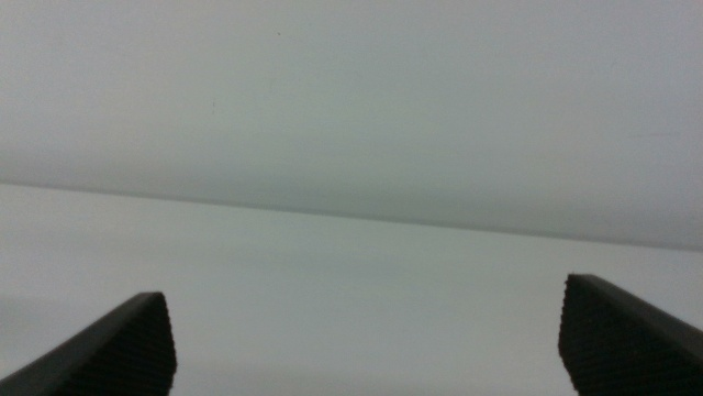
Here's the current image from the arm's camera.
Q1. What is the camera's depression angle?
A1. 25 deg.

